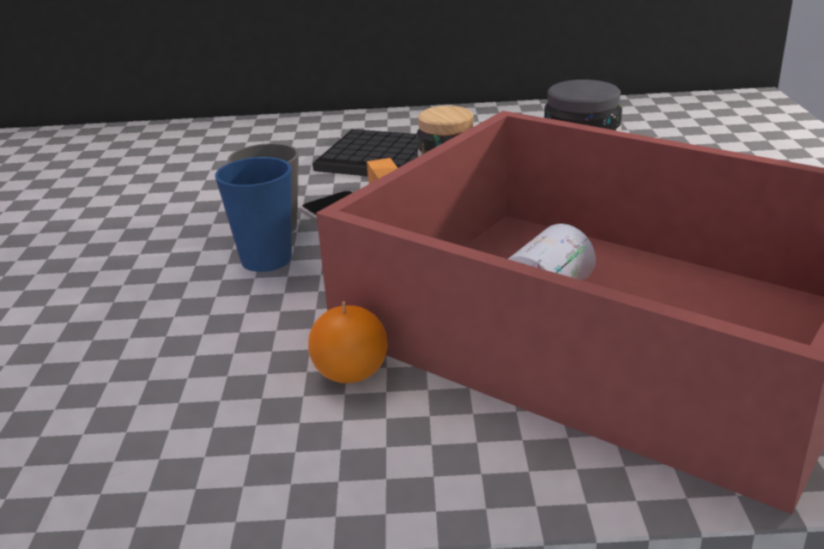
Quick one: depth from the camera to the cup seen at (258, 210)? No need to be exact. 831 mm
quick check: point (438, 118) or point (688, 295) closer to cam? point (688, 295)
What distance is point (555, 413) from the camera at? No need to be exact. 640 mm
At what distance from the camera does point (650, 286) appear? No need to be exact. 805 mm
